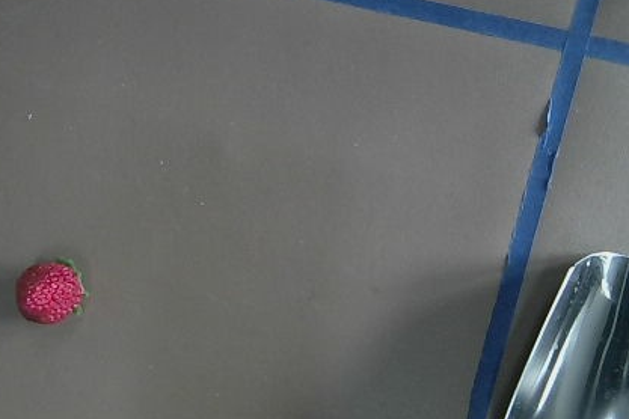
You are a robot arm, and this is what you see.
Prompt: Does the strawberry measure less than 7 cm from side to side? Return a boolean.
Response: true

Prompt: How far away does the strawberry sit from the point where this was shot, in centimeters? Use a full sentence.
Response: The strawberry sits 34.4 cm from the camera.

